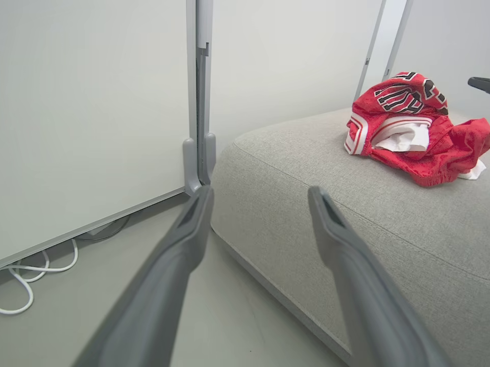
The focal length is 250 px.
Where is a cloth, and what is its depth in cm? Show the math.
Position in the image: (406, 98)
Endpoints: (356, 101), (479, 156)
Apparent size = √((479 − 356)² + (156 − 101)²) = 135 px
Real size ≈ 20.4 cm
Depth = focal length × real size ÷ apparent size = 250 × 20.4 ÷ 135 = 37.8 cm
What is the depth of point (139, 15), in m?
0.513
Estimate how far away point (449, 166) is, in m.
0.365
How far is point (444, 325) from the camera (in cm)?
27.6
